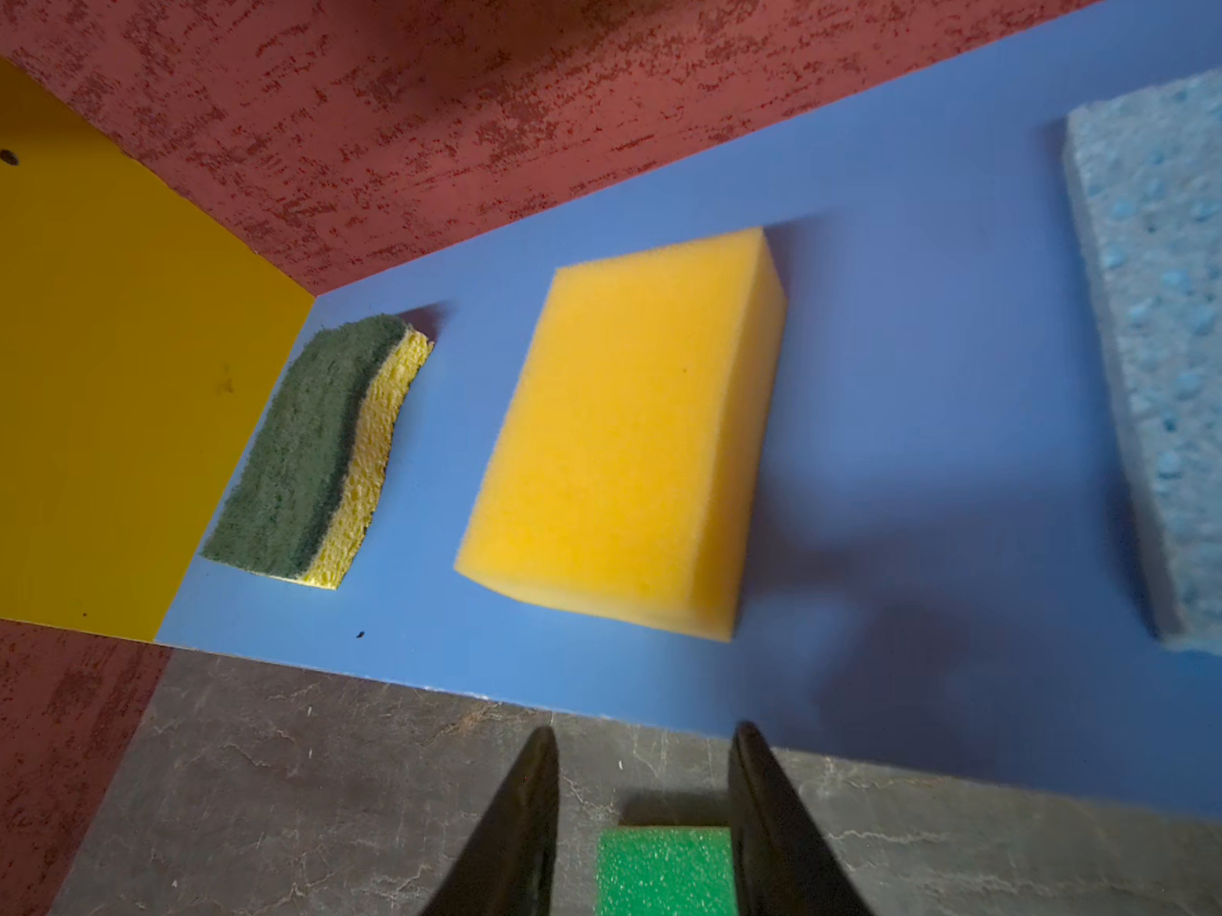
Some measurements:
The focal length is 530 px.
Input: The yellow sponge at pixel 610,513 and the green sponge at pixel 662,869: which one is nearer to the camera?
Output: the yellow sponge
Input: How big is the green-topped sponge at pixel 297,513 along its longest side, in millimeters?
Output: about 109 mm
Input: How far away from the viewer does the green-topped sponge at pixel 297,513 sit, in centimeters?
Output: about 20.0 cm
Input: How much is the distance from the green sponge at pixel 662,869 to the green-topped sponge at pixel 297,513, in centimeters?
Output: about 20.3 cm
